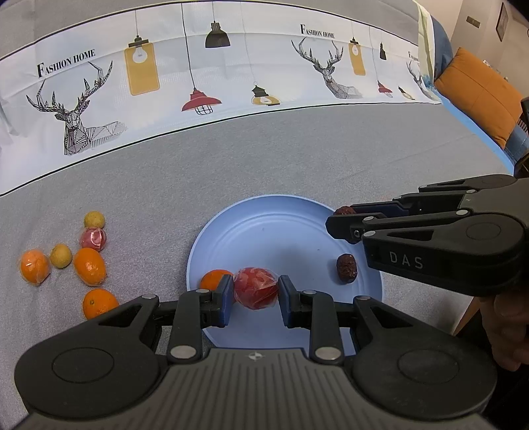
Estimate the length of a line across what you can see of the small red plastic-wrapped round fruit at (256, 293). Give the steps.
True size ≈ 2.8 cm
Opposite edges: (256, 267), (256, 309)
Apparent size = 309 - 267 = 42 px
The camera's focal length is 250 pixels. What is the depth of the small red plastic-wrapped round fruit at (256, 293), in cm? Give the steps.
Depth = focal length * true size / apparent size = 250 * 2.8 / 42 = 16.7 cm
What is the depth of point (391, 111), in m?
0.581
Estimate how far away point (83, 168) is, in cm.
31.2
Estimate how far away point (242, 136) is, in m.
0.398
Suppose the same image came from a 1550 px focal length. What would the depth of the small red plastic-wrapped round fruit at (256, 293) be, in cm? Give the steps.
Depth = focal length * true size / apparent size = 1550 * 2.8 / 42 = 103.3 cm
